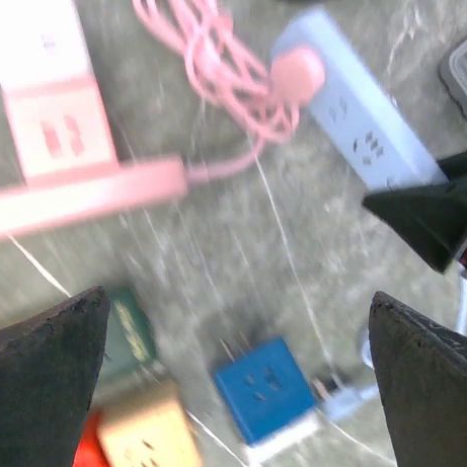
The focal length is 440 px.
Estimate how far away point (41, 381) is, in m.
0.101
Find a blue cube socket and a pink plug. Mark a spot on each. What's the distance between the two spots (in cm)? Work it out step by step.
Blue cube socket: at (261, 384), depth ≈ 31.5 cm
Pink plug: at (297, 71), depth ≈ 29.4 cm
Gap across the image ≈ 21.9 cm
Depth gap = 31.5 - 29.4 = 2.1 cm
Straight-line distance = √(gap across the image² + depth gap²) = √(21.9² + 2.1²) = 22.0 cm
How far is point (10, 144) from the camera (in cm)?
32.7
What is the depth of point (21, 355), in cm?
9.3
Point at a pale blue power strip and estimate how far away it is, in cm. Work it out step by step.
Pixel: (354, 110)
Edge pixels: (326, 132), (382, 91)
Apparent size = √((382 - 326)² + (132 - 91)²) = 69 px
Physical size ≈ 4.8 cm
Distance = focal length × physical size / apparent size = 440 × 4.8 / 69 = 30.6 cm
